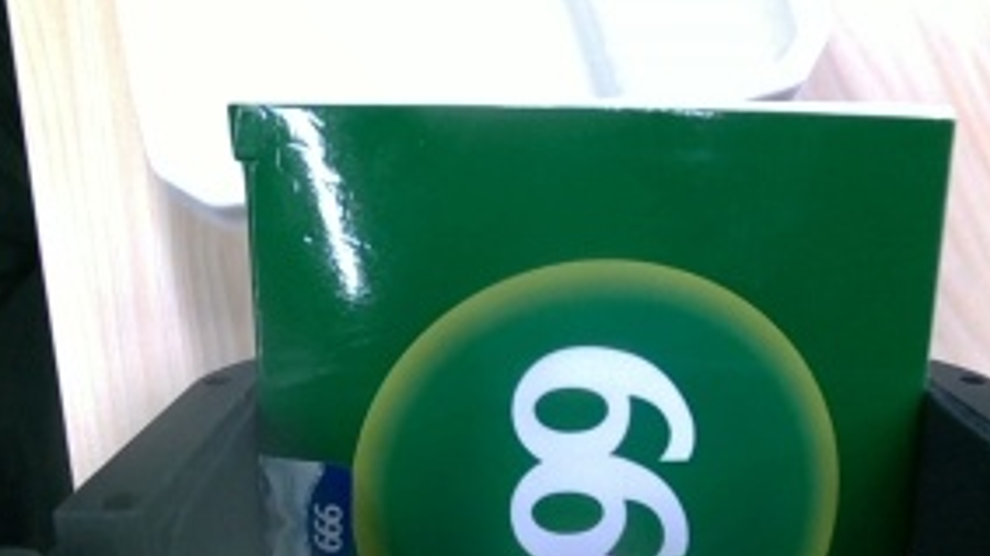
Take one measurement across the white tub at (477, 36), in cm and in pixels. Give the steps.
Real size ≈ 17.0 cm
Edge pixels: (127, 69), (806, 69)
Size in pixels = 806 - 127 = 679 px
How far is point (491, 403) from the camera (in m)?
0.082
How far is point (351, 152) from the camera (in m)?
0.079
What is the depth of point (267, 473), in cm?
8.6
